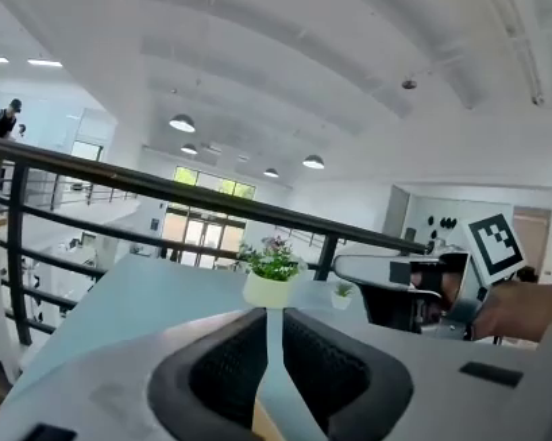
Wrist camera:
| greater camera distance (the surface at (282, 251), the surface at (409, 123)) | the surface at (409, 123) |
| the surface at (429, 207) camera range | 14.9 ft |
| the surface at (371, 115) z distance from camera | 13.1 ft |
